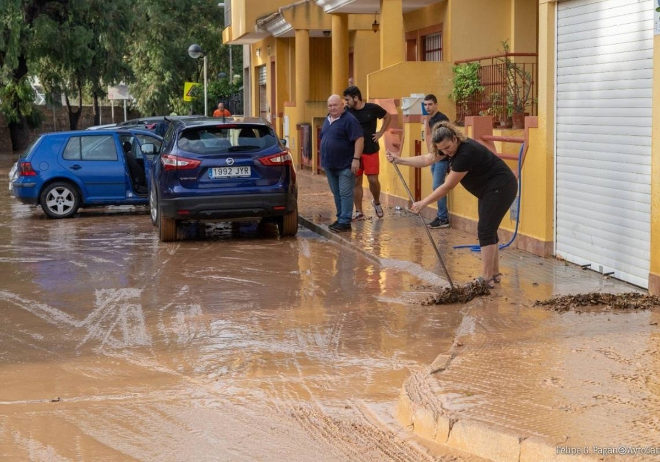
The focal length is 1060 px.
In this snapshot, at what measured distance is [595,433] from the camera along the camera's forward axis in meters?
5.23

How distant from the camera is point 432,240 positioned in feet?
32.9

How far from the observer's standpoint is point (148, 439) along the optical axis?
5777 millimetres

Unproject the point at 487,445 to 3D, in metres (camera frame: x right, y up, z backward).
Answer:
(0.79, -1.08, -5.33)

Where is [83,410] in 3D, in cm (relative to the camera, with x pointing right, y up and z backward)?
(-148, -108, -636)

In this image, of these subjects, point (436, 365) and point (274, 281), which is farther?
point (274, 281)

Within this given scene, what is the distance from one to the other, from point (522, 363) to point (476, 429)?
1591 mm

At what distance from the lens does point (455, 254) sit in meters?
12.3

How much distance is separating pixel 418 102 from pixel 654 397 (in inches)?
461

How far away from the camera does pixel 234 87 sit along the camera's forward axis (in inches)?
1897

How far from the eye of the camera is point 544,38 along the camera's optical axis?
38.9 ft

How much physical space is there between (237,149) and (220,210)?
848 mm

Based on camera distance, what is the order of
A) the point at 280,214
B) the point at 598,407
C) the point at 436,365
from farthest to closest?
the point at 280,214 > the point at 436,365 > the point at 598,407

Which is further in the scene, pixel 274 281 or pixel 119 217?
pixel 119 217

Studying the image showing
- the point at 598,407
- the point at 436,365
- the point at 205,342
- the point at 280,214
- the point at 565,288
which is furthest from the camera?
the point at 280,214

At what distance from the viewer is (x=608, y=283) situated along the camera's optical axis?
10172 mm

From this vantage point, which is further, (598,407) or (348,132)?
(348,132)

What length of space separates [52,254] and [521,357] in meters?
8.04

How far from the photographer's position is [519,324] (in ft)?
27.7

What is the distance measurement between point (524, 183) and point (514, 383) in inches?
249

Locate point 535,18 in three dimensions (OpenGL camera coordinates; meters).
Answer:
(4.08, 4.21, -21.03)

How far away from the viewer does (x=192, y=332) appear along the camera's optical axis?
8531 mm

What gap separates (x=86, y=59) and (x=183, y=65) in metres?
18.2
